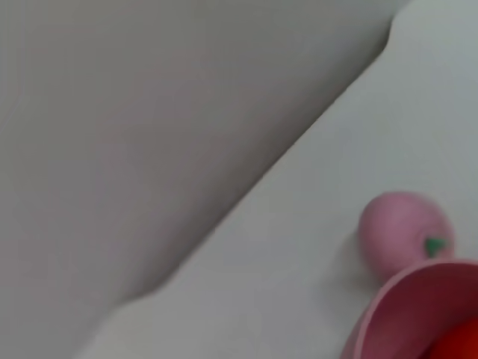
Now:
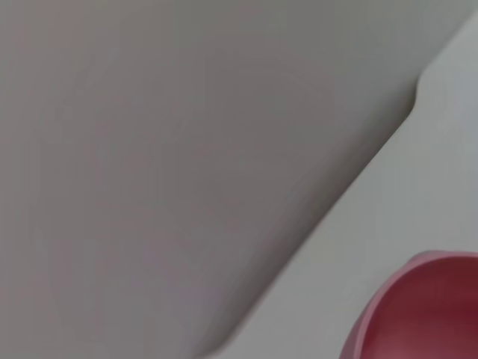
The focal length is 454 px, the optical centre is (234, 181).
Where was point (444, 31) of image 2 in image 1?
out of view
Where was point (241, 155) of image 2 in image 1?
[196, 84]
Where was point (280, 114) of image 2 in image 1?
[240, 36]
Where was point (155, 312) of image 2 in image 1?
[100, 262]
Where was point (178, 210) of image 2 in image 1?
[122, 145]
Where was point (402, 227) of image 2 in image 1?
[372, 166]
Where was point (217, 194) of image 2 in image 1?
[169, 128]
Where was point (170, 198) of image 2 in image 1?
[112, 130]
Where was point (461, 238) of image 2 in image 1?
[434, 176]
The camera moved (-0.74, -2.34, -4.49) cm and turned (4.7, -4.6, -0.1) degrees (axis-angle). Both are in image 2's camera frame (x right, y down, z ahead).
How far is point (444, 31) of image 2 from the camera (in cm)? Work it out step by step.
In image 1: out of view, so can't triangulate
Depth ≈ 51.0 cm
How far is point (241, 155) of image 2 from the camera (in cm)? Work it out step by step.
In image 1: (196, 84)
Lens distortion: small
With the camera's turn undone = (196, 84) rotated by (-4.7, 4.6, 0.1) degrees = (233, 123)
Parallax in y = 123 - 155 = -32 px
Pixels from centre = 123 - 181 = -58 px
Depth = (focal length × move down - pixels from centre × move ahead) / parallax = (454 × (-2.34) - (-58) × (-4.49)) / (-32) = (-1062.36 - 260.42) / (-32) = -1322.78 / (-32) = 41.3 cm
